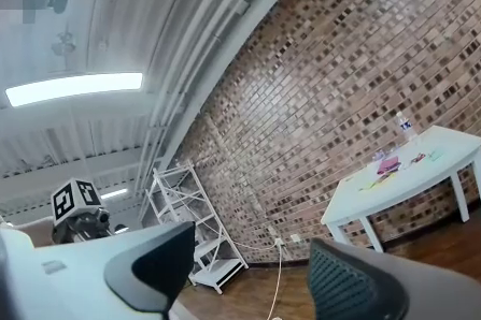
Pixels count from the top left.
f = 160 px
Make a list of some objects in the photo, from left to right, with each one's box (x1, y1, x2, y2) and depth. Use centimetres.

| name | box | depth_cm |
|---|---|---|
| white metal ladder | [145, 163, 249, 294] | 278.6 |
| pink object | [378, 156, 400, 175] | 74.7 |

